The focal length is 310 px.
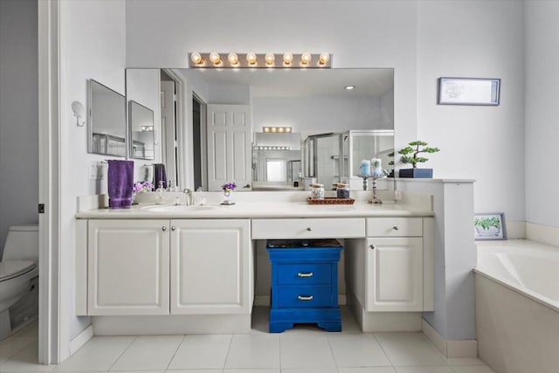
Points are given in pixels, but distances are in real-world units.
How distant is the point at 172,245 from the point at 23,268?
97cm

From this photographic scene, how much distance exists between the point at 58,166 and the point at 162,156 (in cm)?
83

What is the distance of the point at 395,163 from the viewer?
2512 millimetres

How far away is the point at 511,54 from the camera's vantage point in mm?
2549

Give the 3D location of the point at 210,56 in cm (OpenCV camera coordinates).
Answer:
(-53, -100, 241)

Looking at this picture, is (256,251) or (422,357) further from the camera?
(256,251)

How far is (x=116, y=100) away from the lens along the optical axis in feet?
7.57

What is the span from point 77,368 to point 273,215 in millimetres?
1336

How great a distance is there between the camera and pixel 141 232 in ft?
6.16

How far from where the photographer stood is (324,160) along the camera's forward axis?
247 cm

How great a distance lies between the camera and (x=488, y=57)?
8.36ft

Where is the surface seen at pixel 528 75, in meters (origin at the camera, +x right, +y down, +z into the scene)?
(2.00, -0.89, 2.51)

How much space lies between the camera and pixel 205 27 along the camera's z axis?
245cm

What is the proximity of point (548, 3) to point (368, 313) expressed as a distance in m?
2.63

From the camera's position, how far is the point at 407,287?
192cm

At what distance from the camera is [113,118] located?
2260 mm

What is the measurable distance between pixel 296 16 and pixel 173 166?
1532mm

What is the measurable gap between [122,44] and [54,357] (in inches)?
84.5

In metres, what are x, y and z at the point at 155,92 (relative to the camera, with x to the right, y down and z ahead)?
(-0.99, -0.75, 2.48)

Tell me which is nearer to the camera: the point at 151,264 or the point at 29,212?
the point at 151,264

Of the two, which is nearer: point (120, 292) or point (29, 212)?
point (120, 292)
